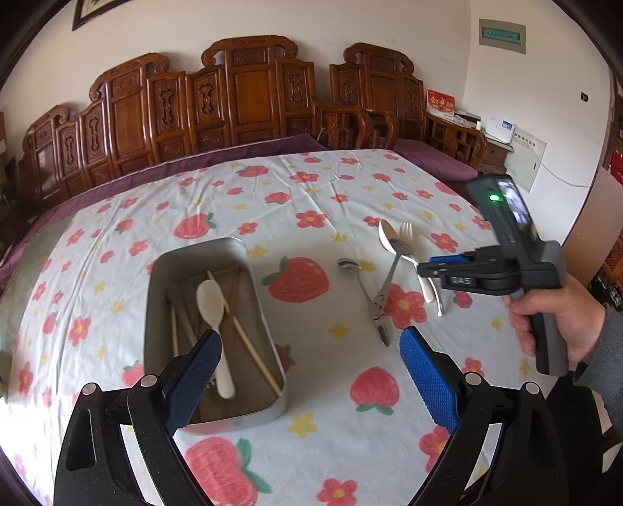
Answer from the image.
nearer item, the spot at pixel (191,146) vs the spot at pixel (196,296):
spot at pixel (196,296)
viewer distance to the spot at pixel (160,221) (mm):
406
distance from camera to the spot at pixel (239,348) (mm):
236
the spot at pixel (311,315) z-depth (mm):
271
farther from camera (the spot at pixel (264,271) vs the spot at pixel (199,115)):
spot at pixel (199,115)
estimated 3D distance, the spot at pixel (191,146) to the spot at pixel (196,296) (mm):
1116
